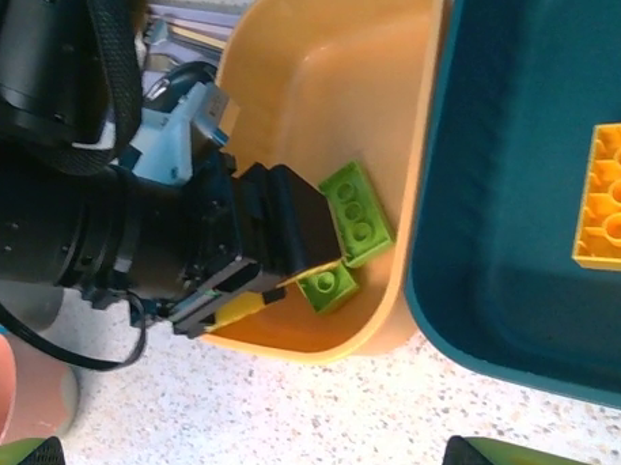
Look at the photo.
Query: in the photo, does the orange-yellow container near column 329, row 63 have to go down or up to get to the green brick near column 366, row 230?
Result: Down.
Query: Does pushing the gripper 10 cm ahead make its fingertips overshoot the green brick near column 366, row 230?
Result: No.
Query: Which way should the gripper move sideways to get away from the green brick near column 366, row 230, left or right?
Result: Left.
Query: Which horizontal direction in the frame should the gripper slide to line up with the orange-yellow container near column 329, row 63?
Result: Right.
